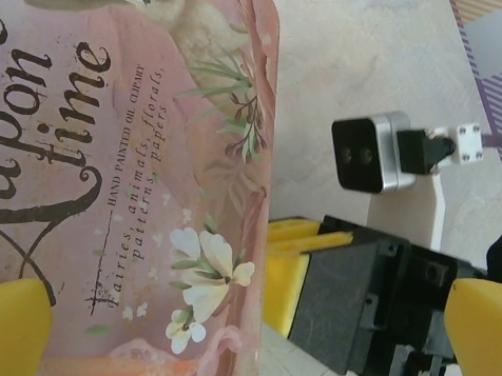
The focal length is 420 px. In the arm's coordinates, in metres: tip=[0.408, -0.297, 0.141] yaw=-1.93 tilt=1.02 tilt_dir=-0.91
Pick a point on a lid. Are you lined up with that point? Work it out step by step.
Lid: pixel (71, 101)
Going straight down, the gripper lands at: (168, 301)
Offset right in the image ≈ -0.035 m
Offset up in the image ≈ 0.052 m
Image right, in the arm's axes = (cos(yaw), sin(yaw)) = (cos(-1.93), sin(-1.93)) = (-0.352, -0.936)
Image up, in the arm's axes = (-sin(yaw), cos(yaw)) = (0.936, -0.352)
Move = offset right * image right + offset up * image up = -0.035 * (-0.352, -0.936) + 0.052 * (0.936, -0.352) = (0.061, 0.014) m
New position = tip + move = (0.408, -0.297) + (0.061, 0.014) = (0.469, -0.283) m
Distance to move = sqrt(0.061^2 + 0.014^2) = 0.063 m
Lined up (within 0.02 m)? 0.063 >= 0.02, so no
